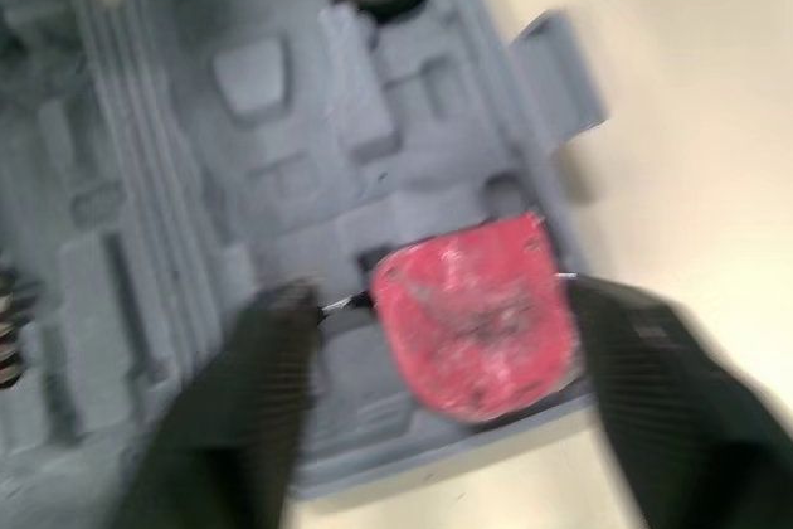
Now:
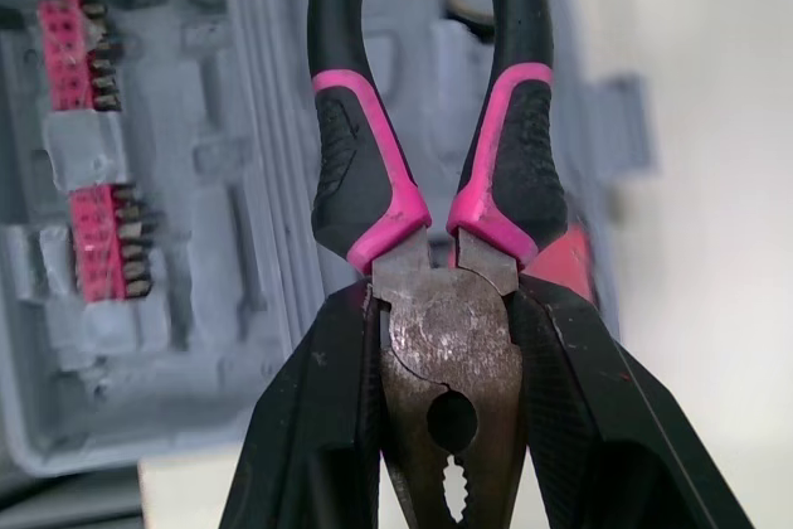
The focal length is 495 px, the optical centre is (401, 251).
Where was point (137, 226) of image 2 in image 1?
[2, 300]
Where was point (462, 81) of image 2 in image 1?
[363, 69]
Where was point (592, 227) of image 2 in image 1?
[548, 211]
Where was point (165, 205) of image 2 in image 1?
[41, 272]
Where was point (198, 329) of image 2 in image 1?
[83, 414]
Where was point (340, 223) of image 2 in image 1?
moved
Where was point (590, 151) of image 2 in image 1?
[525, 114]
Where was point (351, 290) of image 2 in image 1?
on the gripper
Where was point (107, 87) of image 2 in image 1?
out of view
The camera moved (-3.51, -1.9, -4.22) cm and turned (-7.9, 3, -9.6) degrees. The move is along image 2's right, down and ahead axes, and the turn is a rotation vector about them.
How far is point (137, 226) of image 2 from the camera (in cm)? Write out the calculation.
Match in image 1: (2, 300)
Lens distortion: small
With the camera's turn undone = (2, 300) rotated by (7.9, -3, 9.6) degrees = (-42, 160)
Shift in x = -42 - 137 = -179 px
Pixels from centre = -42 - 401 = -443 px
Depth = (focal length * move right - pixels from centre * move ahead) / shift = (495 * (-3.51) - (-443) * (-4.22)) / (-179) = (-1737.45 - 1869.46) / (-179) = -3606.91 / (-179) = 20.2 cm
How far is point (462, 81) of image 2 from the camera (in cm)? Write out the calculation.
Match in image 1: (363, 69)
Lens distortion: small
With the camera's turn undone = (363, 69) rotated by (7.9, -3, 9.6) degrees = (373, -20)
Shift in y = -20 - 81 = -101 px
Pixels from centre = -20 - 251 = -271 px
Depth = (focal length * move down - pixels from centre * move ahead) / shift = (495 * (-1.9) - (-271) * (-4.22)) / (-101) = (-940.5 - 1143.62) / (-101) = -2084.12 / (-101) = 20.6 cm
